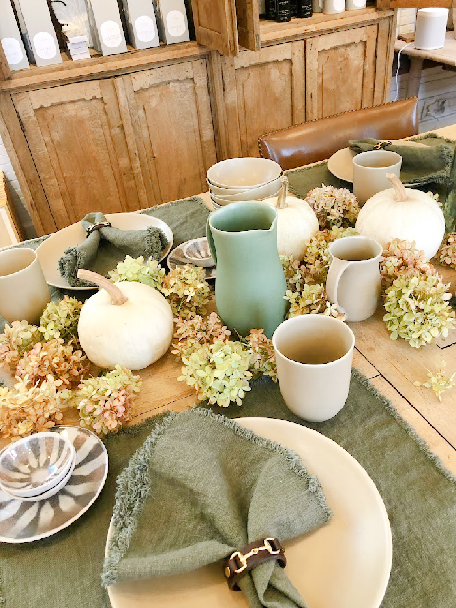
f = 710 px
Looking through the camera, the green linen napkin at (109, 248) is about 1.354 m away.
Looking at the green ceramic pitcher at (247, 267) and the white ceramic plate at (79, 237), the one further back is the white ceramic plate.
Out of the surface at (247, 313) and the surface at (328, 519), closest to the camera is the surface at (328, 519).
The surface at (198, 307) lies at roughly 1.186 m from the camera.
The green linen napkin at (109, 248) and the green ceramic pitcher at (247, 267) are 0.413 m apart.
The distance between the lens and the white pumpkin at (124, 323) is 1.055 m.
